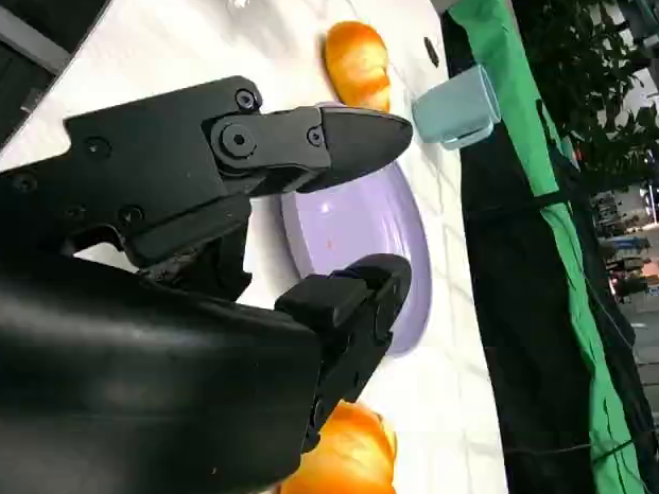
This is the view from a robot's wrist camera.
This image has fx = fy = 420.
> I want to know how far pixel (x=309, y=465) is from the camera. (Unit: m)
Close to 0.174 m.
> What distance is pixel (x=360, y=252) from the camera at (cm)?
Roughly 31.7 cm.
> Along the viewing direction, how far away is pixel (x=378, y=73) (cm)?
Somewhere near 36.2 cm.
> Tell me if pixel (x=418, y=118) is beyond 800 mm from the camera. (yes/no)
no
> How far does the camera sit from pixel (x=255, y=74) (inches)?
Approximately 10.7 in.
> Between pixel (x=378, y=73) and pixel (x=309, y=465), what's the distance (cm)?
I'd say 31.2 cm.
